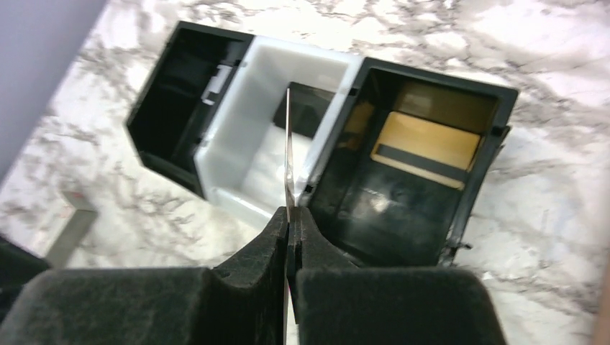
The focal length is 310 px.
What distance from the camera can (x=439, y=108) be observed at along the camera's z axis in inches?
10.86

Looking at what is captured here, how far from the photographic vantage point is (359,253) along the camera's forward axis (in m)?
0.29

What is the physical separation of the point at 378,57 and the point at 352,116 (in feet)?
0.42

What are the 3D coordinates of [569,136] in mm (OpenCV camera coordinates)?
(226, -33, 266)

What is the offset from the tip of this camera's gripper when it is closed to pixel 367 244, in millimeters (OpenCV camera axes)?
(64, 48, 151)

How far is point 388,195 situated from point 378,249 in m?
0.05

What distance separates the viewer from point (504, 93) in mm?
218

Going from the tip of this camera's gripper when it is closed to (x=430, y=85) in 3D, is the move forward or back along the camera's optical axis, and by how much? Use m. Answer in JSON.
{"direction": "forward", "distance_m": 0.096}

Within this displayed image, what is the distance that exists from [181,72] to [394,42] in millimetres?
256

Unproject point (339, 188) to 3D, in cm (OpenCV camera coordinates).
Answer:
(3.1, 1.3, 30.0)

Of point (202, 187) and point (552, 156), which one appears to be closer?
point (552, 156)

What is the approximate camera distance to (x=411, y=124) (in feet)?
1.02

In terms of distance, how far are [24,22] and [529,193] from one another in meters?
0.77

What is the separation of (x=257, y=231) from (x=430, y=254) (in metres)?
0.18

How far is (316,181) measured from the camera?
0.25m

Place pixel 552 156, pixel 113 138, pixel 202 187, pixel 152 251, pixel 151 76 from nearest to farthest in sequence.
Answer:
pixel 552 156 < pixel 202 187 < pixel 151 76 < pixel 152 251 < pixel 113 138

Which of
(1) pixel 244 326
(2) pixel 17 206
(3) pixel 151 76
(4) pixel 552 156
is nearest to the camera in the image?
(1) pixel 244 326

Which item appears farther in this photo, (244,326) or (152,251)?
(152,251)

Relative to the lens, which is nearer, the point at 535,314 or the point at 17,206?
the point at 535,314

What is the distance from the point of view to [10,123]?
561 mm

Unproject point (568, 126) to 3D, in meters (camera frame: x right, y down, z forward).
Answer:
(0.227, -0.042, 0.268)

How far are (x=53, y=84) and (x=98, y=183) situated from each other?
280mm

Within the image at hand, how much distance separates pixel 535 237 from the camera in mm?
256

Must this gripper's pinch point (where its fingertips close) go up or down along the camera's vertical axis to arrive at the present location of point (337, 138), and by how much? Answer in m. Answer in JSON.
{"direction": "up", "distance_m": 0.048}

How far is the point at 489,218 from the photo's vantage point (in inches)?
10.70

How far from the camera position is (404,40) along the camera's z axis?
1.128 ft

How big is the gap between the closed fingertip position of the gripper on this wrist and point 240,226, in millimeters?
225
